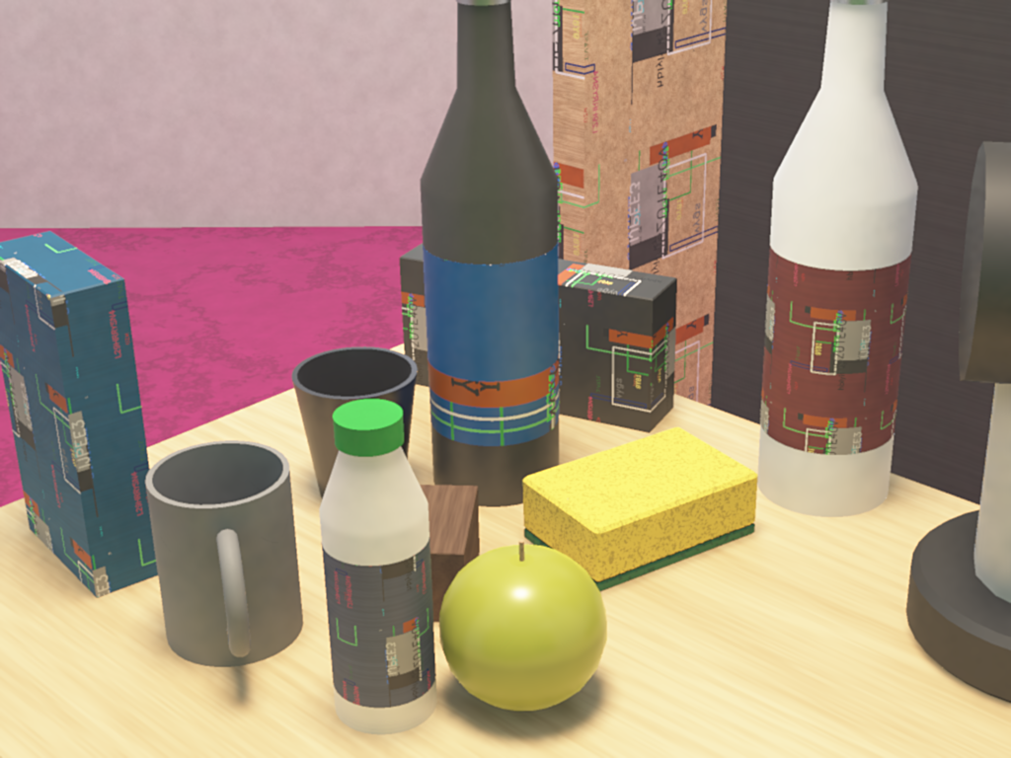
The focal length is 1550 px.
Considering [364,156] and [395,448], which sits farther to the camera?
[364,156]

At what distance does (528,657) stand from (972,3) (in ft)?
2.275

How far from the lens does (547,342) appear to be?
34.24 inches

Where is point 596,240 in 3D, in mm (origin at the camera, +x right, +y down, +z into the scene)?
(158, -240, 2673)

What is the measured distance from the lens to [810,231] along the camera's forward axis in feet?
2.669

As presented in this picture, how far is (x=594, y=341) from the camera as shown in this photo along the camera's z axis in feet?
3.178

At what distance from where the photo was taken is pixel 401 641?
2.261 feet

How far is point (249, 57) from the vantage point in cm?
402.5

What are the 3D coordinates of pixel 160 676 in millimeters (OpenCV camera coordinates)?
(-168, 145, 752)

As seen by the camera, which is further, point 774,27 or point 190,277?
point 190,277

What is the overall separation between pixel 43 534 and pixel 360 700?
25.7cm

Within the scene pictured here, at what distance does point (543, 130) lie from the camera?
4.076 m

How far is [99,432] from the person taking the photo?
0.784 meters

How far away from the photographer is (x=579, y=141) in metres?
2.583

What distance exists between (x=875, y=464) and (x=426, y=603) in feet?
1.005

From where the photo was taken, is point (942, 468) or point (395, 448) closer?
point (395, 448)

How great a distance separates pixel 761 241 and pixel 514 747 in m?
0.744
